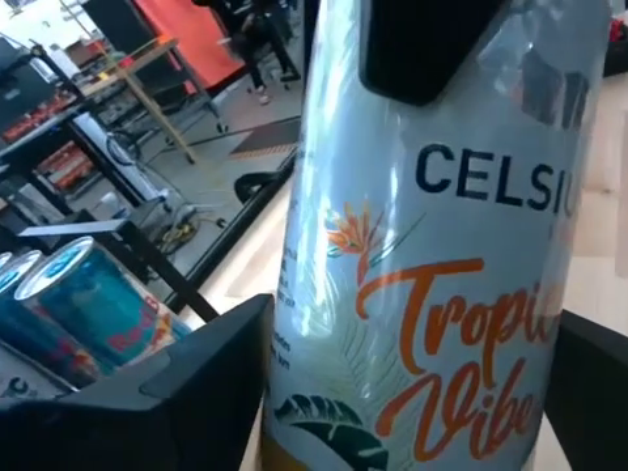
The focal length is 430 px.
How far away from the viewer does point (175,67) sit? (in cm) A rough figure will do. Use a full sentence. In camera coordinates, point (175,67) has a depth of 464 cm.
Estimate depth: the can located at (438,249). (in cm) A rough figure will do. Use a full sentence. The camera is separated from the can located at (438,249) by 6 cm.
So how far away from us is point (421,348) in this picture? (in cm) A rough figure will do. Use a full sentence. The range from the camera to point (421,348) is 6 cm.
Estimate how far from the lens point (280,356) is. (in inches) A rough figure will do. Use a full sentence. From the lens, point (280,356) is about 3 in away.
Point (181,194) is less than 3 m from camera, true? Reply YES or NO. NO
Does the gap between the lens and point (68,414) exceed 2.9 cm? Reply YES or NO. YES
